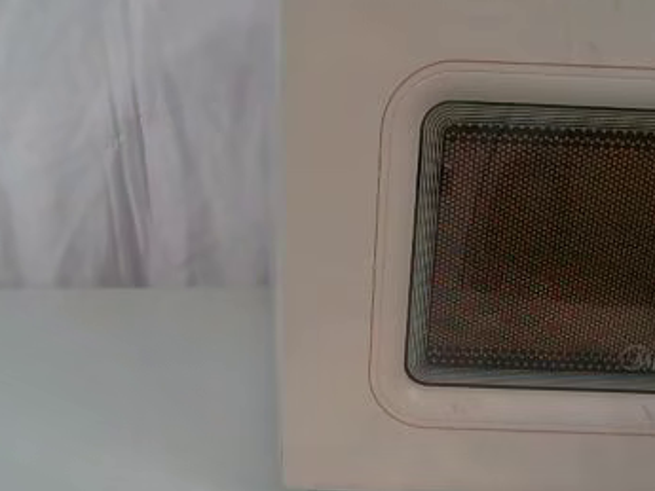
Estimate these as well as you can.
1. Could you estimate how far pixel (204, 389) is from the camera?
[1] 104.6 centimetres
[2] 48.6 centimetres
2
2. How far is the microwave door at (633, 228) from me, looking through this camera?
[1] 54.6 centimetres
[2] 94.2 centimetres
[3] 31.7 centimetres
3
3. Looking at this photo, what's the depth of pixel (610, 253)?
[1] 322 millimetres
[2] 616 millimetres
1
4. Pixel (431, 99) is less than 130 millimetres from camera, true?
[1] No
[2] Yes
1
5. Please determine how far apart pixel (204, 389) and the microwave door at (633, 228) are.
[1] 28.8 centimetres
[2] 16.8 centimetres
1
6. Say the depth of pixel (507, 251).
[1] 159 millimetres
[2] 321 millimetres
2
